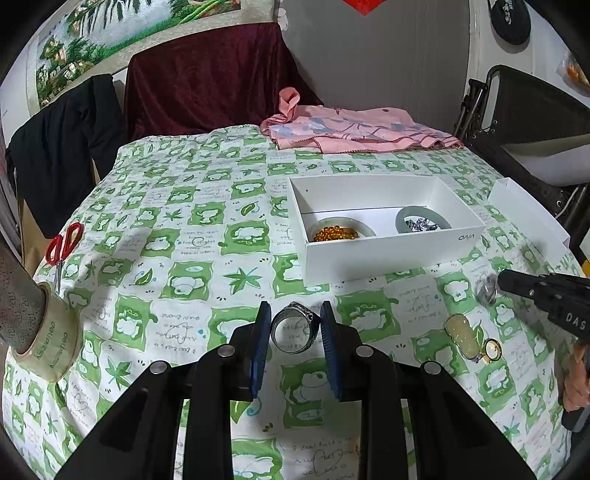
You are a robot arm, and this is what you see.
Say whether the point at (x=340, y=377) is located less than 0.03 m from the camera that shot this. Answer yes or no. no
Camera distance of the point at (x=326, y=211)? 0.242 m
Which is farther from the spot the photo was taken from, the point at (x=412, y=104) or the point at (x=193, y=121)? the point at (x=412, y=104)
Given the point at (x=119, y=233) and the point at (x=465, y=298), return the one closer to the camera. the point at (x=465, y=298)
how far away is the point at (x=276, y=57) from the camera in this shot 0.384 m
